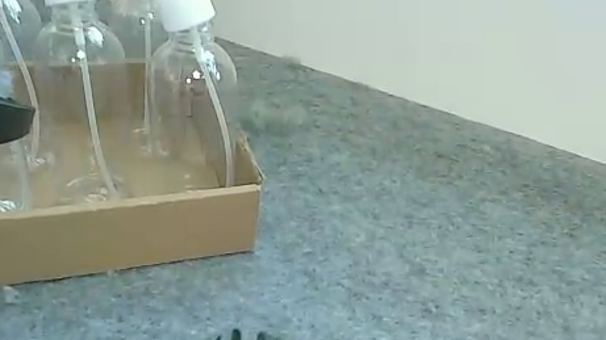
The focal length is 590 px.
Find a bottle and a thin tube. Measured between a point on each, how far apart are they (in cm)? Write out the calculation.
Bottle: pixel (195, 74), depth ≈ 25.9 cm
Thin tube: pixel (75, 13), depth ≈ 25.5 cm
Offset in the image plane ≈ 5.6 cm
Depth offset = 25.9 − 25.5 = 0.4 cm
Distance = √(offset in the image plane² + depth offset²) = √(5.6² + 0.4²) = 5.6 cm
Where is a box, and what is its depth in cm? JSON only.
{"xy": [157, 227], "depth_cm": 26.8}
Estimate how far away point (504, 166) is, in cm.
40.7
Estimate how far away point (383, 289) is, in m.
0.299
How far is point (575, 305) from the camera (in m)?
0.306
